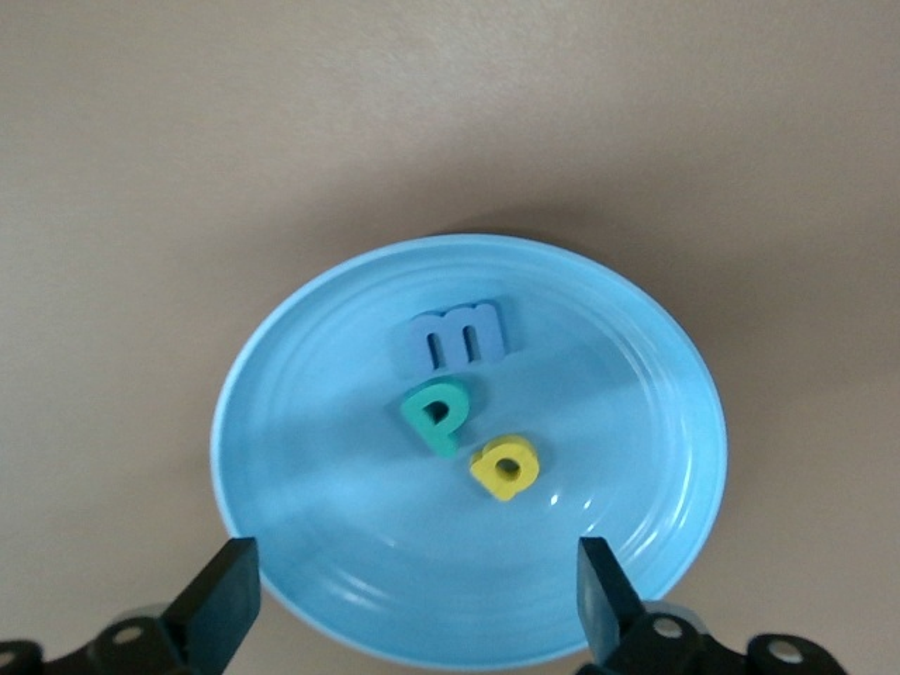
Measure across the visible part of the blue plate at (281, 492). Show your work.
Physical size ~ 19.1 cm
Opposite edges: (211, 452), (726, 452)
Size in the image = 726 - 211 = 515 px
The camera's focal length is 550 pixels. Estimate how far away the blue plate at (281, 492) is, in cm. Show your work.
Distance from the camera = focal length * physical size / size in the image = 550 * 19.1 / 515 = 20.4 cm
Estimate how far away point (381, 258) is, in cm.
17.4
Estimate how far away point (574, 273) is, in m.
0.18
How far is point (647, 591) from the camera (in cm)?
22.6
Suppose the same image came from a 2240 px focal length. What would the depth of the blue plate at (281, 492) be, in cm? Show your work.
Distance from the camera = focal length * physical size / size in the image = 2240 * 19.1 / 515 = 83.1 cm
